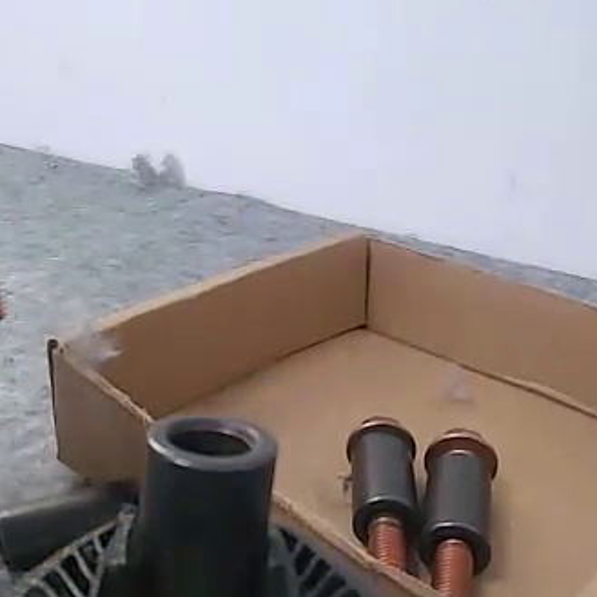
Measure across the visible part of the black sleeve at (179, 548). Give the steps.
Real size: about 1.9 cm
Endpoints: (127, 544), (266, 557)
Apparent size = sqrt((266 - 127)^2 + (557 - 544)^2) = 140 px
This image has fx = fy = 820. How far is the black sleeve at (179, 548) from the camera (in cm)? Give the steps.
Distance from the camera = focal length * real size / apparent size = 820 * 1.9 / 140 = 11.1 cm
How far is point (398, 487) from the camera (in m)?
0.22
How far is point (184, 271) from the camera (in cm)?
38.1
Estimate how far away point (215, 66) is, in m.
0.48
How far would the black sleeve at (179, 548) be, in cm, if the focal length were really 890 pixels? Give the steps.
Distance from the camera = focal length * real size / apparent size = 890 * 1.9 / 140 = 12.1 cm
